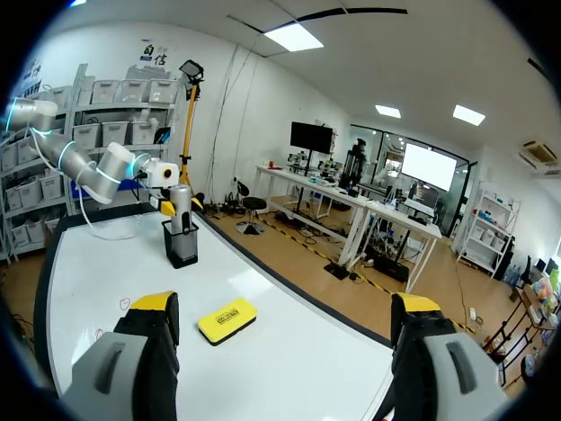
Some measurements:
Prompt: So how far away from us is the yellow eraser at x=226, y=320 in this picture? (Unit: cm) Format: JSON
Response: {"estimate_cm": 28}

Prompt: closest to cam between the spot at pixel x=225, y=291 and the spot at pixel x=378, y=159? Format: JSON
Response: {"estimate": "spot at pixel x=225, y=291"}

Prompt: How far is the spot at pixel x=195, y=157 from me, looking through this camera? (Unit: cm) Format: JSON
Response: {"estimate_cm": 234}

